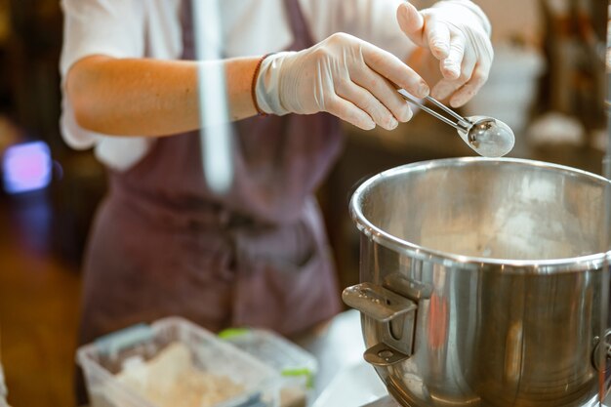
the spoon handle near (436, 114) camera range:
110.5 cm.
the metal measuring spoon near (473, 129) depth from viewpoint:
114.1 cm.
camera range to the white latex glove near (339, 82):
111.7 cm.
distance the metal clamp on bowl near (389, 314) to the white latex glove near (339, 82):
23.8 cm.
